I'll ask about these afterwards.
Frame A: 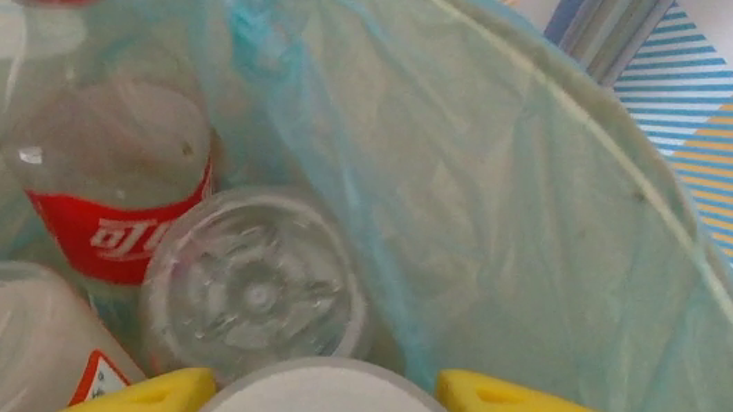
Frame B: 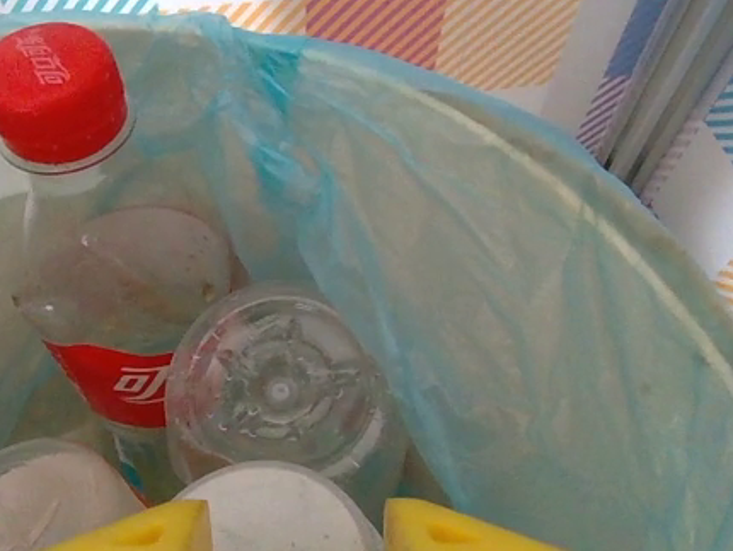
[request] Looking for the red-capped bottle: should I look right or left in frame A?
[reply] Left.
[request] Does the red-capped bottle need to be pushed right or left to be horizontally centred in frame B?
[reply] Right.
